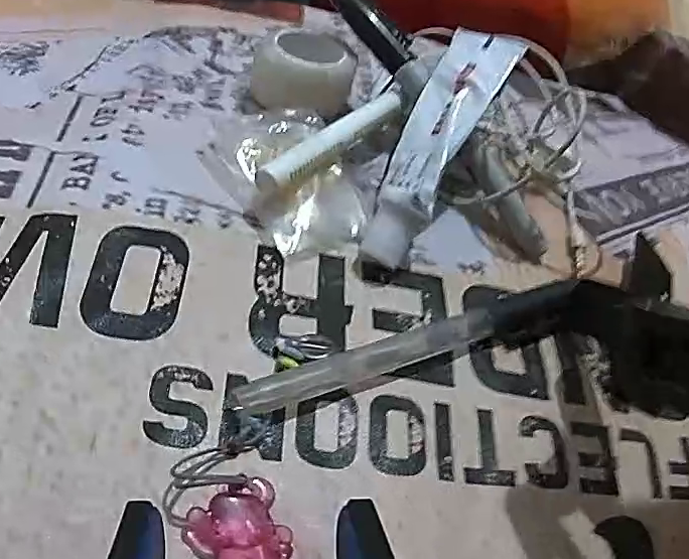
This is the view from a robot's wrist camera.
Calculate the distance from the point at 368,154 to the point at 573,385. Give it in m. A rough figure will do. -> My estimate is 0.11 m.
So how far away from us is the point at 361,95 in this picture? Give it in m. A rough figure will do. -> 0.26 m or so.
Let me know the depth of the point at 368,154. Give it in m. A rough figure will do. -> Roughly 0.23 m from the viewpoint.
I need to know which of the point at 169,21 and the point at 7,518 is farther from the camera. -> The point at 169,21, I'd say.
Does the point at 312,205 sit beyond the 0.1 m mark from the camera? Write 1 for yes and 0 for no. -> 1
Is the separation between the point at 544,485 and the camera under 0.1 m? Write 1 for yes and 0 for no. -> 0
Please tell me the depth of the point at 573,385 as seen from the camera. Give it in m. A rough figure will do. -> Estimated at 0.18 m.
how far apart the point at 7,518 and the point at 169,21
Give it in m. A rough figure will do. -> 0.24 m
